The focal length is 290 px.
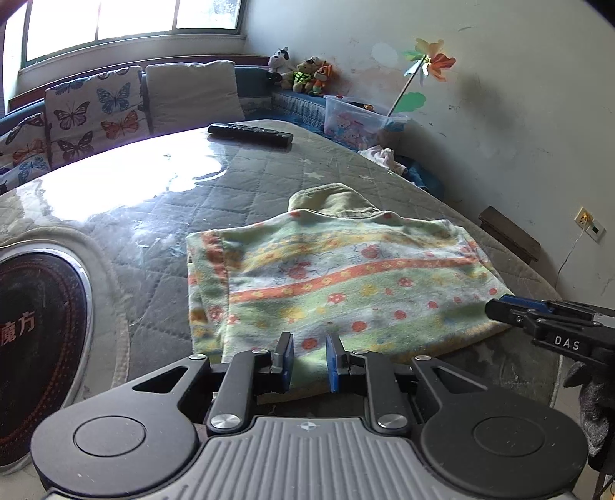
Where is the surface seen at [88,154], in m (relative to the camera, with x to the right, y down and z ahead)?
(-1.172, -0.613, 1.081)

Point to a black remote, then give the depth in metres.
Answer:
(250, 135), 0.479 metres

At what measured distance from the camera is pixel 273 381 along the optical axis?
9.8cm

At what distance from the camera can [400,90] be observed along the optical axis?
4.434 feet

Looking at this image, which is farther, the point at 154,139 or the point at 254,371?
the point at 154,139

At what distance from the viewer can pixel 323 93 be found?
5.589 ft

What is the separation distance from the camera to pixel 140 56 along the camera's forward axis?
4.913 feet

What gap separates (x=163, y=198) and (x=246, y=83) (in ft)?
5.983

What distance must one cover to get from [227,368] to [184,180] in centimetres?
32.1

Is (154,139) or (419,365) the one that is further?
(154,139)

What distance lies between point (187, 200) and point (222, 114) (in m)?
1.572

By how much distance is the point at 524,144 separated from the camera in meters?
0.991

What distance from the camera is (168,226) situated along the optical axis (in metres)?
0.262

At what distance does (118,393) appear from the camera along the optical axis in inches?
2.44

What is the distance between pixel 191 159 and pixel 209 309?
30.7cm

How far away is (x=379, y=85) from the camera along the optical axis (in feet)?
4.673

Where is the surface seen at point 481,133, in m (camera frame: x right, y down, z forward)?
(0.871, -0.692, 1.137)

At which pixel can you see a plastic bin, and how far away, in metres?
(358, 119), 1.343 metres

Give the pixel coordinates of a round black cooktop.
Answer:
(39, 327)

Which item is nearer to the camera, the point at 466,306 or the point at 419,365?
the point at 419,365
